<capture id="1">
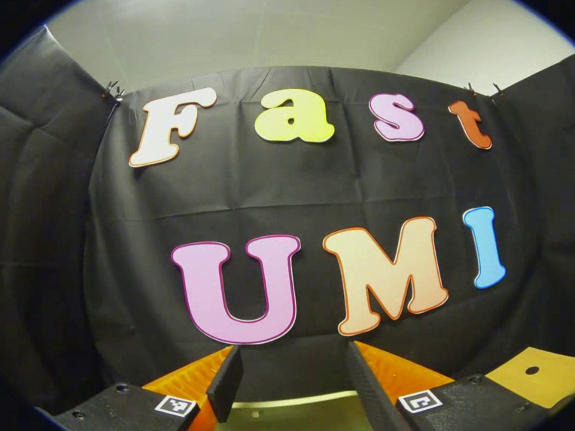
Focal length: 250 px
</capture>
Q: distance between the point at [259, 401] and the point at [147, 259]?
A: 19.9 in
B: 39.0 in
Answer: A
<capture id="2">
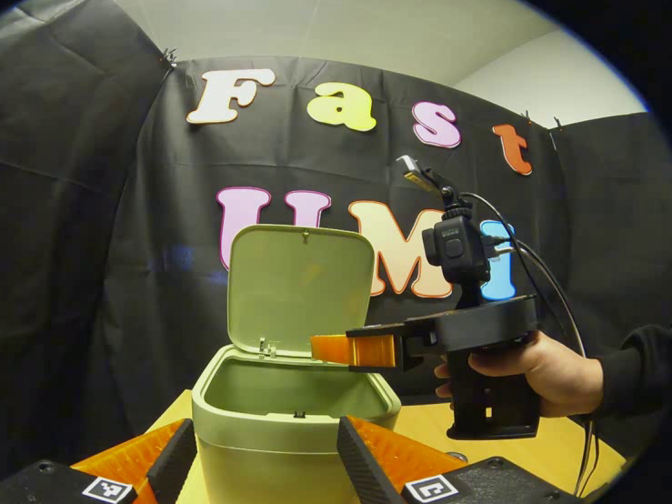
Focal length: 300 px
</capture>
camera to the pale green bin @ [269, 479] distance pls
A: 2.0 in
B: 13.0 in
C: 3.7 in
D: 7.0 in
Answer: D
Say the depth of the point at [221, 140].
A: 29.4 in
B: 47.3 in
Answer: A
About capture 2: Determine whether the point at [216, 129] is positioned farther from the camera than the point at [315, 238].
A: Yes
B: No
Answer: A
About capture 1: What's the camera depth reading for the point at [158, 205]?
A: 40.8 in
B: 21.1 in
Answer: B
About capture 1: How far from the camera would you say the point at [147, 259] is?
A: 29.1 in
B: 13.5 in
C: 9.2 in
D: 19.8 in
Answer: D
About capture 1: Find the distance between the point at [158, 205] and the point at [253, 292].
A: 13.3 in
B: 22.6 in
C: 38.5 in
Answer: A
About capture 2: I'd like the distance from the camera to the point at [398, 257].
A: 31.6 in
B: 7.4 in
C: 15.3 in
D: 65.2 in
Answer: A
